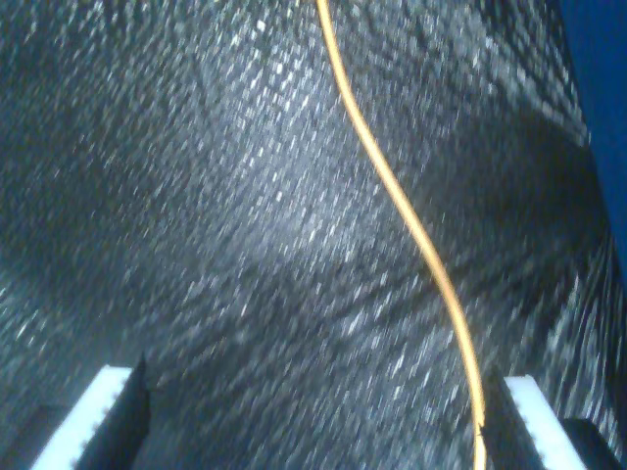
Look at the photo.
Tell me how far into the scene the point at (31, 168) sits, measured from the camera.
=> 391 mm
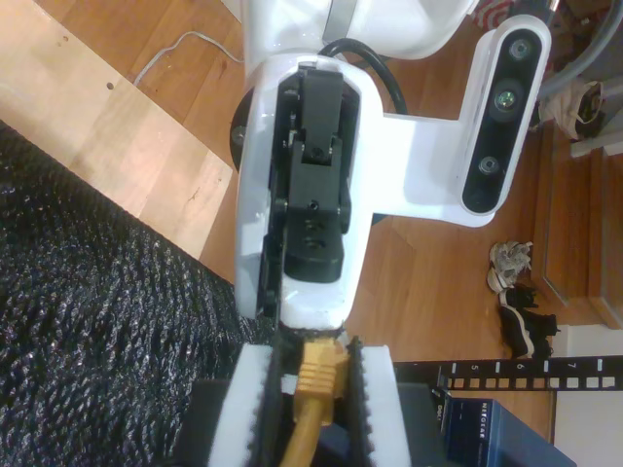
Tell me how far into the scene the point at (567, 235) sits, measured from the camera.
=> 4084 mm
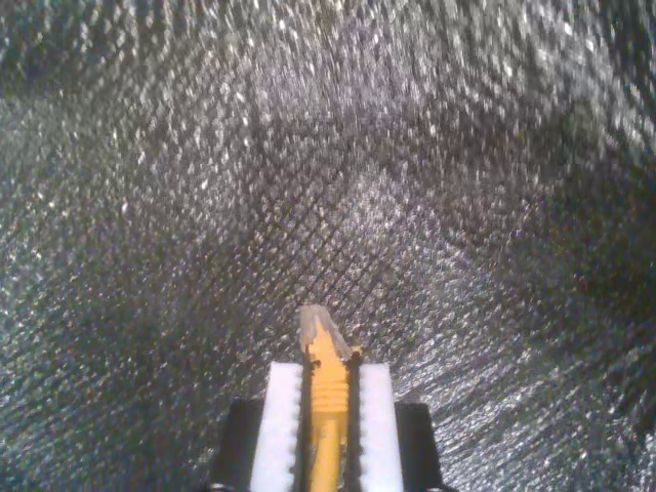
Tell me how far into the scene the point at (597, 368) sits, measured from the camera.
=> 337 mm
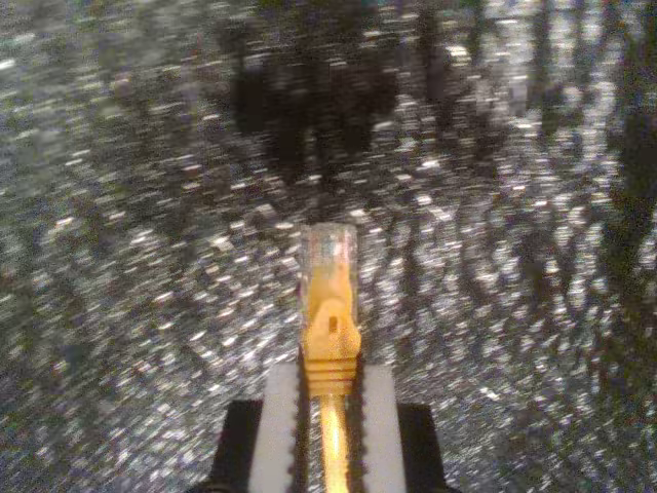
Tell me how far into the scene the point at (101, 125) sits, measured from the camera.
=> 164 mm
